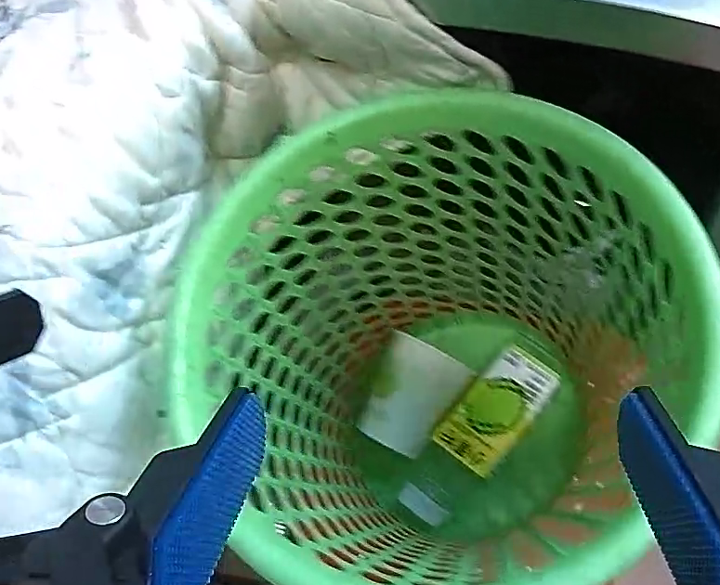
Seen from the camera, the point at [40, 487] lies at a depth of 25.0cm.
The estimated depth of the point at [618, 45] from the camera is 25.0cm.
The point at [340, 367] lies at roughly 43.7cm from the camera.
In this image, the depth of the point at [501, 347] is roughly 46.4cm.
In the comparison between the point at [281, 112] and the point at [57, 503], the closer to the camera is the point at [57, 503].
Along the camera's viewing axis, the point at [691, 274] is 22.8cm out.
Between the point at [501, 347] and the point at [618, 45], the distance is 27.5cm.
